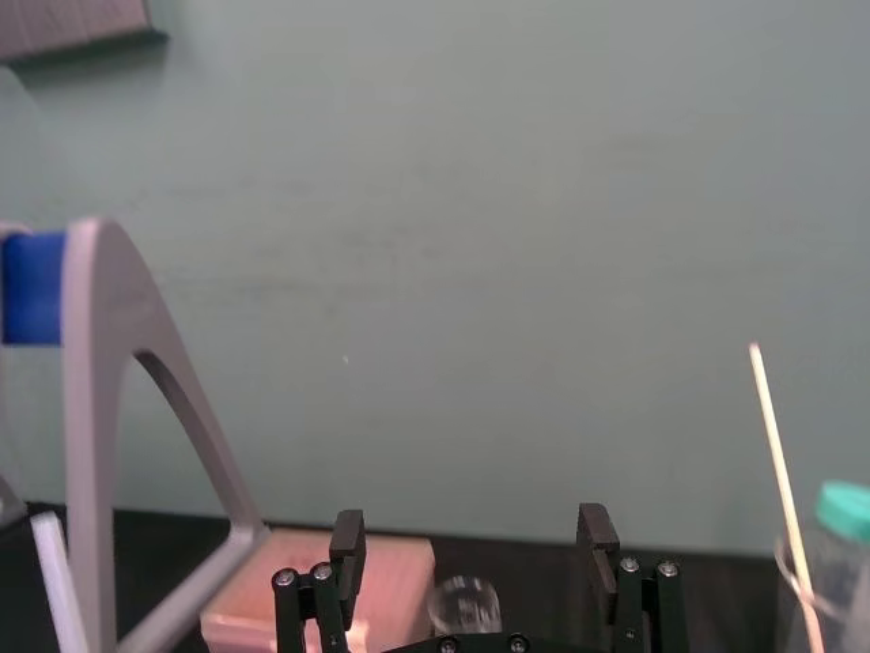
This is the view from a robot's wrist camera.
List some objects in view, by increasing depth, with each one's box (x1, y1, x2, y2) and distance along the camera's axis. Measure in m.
- white plastic stick: [31, 513, 88, 653]; 0.176 m
- clear jar with green lid: [776, 482, 870, 653]; 0.245 m
- pink box: [200, 529, 435, 653]; 0.296 m
- gray plastic stand: [34, 219, 268, 653]; 0.309 m
- clear glass cup: [428, 575, 502, 635]; 0.314 m
- blue cylinder: [1, 231, 67, 346]; 0.317 m
- gray plastic stand: [0, 223, 29, 528]; 0.520 m

